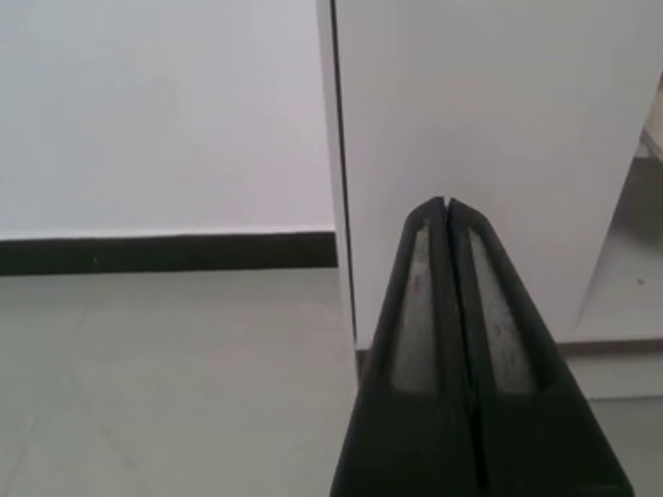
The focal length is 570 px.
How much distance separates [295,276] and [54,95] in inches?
14.65

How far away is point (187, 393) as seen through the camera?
2.390 feet

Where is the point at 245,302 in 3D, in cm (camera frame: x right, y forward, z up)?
(-11.8, 81.4, -7.5)

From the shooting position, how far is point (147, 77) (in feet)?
2.186

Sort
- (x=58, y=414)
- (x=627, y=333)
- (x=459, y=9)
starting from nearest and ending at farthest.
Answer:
1. (x=459, y=9)
2. (x=627, y=333)
3. (x=58, y=414)

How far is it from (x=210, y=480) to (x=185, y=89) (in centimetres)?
44.0

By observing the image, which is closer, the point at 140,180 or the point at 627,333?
the point at 627,333

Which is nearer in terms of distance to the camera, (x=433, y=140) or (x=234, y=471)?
(x=433, y=140)

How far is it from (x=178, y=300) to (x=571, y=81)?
0.614 m

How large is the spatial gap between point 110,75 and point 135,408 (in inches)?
15.42

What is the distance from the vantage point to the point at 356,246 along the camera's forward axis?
19.31 inches

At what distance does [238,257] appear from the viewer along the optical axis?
830 mm

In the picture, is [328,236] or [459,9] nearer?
[459,9]

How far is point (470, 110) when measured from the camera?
1.307 ft

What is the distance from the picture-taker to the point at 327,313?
31.11 inches

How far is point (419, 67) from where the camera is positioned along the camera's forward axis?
376 millimetres

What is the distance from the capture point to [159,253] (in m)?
0.832

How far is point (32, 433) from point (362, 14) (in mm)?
627

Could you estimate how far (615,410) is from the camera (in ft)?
2.198

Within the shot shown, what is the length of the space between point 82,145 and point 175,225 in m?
0.151

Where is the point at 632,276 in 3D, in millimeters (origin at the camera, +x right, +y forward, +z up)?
(349, 625, -32)

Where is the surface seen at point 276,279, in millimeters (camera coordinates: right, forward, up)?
(-77, 835, -44)

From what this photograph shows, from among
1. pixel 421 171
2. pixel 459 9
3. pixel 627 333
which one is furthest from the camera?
pixel 627 333
